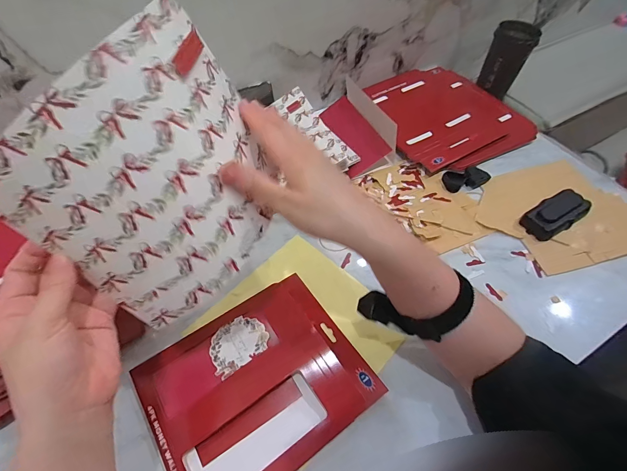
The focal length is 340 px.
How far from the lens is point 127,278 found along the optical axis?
0.27 m

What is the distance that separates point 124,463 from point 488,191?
2.227ft

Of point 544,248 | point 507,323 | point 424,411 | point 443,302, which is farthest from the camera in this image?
point 544,248

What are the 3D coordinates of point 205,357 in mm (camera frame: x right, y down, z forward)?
(-127, 144, 399)

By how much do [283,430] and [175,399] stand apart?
0.12 meters

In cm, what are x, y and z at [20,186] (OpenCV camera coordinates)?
(-19.2, -3.2, 22.2)

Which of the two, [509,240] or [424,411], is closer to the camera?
[424,411]

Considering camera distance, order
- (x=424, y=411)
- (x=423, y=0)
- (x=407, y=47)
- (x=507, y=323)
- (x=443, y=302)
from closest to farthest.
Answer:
(x=443, y=302) → (x=507, y=323) → (x=424, y=411) → (x=423, y=0) → (x=407, y=47)

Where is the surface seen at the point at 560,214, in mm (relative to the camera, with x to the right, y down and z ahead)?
(367, -31, 502)

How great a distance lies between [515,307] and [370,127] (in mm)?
366

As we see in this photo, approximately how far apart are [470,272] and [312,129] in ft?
1.09

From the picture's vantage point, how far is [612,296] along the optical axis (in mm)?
456

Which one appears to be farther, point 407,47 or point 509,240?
point 407,47

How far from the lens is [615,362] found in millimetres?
541

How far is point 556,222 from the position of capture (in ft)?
1.65

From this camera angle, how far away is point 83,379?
0.24 metres

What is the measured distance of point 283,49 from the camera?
0.57 meters

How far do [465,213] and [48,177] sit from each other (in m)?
0.51

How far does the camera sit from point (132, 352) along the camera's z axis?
1.383 feet

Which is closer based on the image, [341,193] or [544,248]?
[341,193]

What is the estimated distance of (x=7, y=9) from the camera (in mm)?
366

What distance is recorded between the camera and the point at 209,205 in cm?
26.3

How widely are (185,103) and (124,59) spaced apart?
45 millimetres
